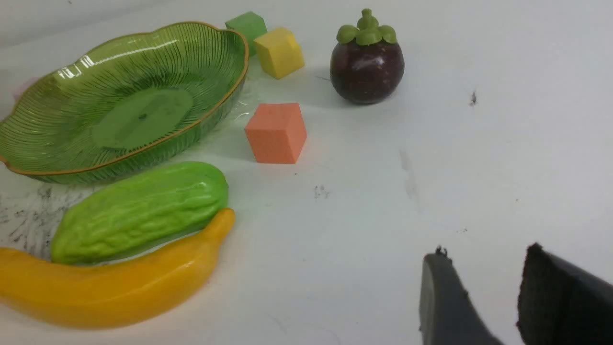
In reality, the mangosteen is 66 mm wide.
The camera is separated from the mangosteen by 353 mm.
